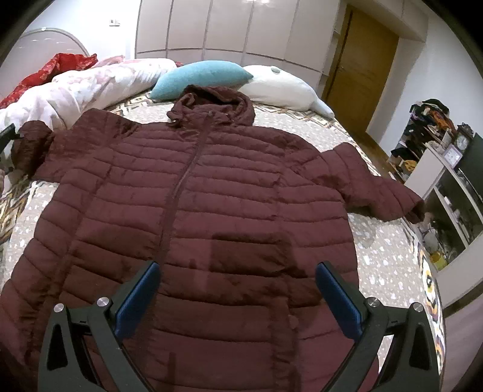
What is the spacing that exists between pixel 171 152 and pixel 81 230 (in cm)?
21.0

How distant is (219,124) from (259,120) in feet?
0.75

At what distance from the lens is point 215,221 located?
0.23 meters

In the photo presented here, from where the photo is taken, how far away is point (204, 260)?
0.20 metres

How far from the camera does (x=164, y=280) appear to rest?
17.5cm

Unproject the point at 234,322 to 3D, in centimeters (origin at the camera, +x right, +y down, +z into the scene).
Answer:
(-0.4, 11.3, 15.8)

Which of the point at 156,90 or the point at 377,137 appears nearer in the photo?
the point at 156,90

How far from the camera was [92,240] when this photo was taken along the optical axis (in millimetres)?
183

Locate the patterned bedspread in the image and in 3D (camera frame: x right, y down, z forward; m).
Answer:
(390, 257), at (0.281, 0.091, 0.250)

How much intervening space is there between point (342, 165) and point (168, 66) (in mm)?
1103

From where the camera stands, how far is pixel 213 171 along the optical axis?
0.29 metres

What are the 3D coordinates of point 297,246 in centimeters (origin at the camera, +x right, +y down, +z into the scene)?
(7.1, 4.7, 21.3)

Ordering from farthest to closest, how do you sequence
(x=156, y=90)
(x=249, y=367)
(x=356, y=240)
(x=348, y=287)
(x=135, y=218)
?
(x=156, y=90), (x=356, y=240), (x=135, y=218), (x=249, y=367), (x=348, y=287)

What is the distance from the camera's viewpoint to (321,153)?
344 millimetres

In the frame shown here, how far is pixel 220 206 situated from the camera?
24.4 centimetres

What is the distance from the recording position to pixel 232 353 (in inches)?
5.31

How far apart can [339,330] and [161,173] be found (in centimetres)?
33.1

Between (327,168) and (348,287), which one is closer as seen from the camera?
(348,287)

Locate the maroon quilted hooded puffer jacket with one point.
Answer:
(193,211)
